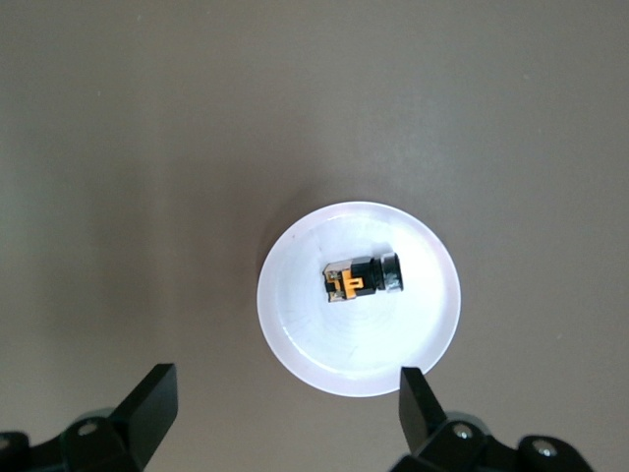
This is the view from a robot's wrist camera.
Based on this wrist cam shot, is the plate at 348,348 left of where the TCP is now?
no
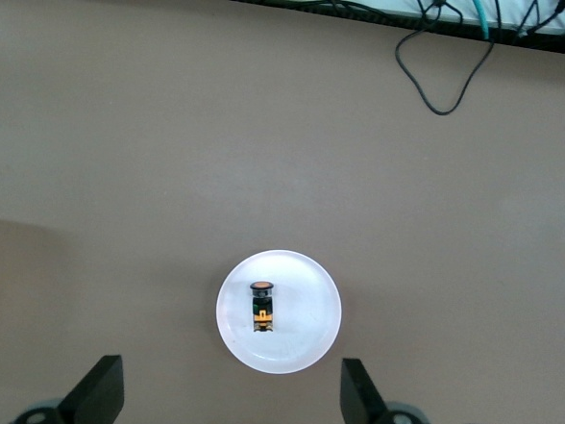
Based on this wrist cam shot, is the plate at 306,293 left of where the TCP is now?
no
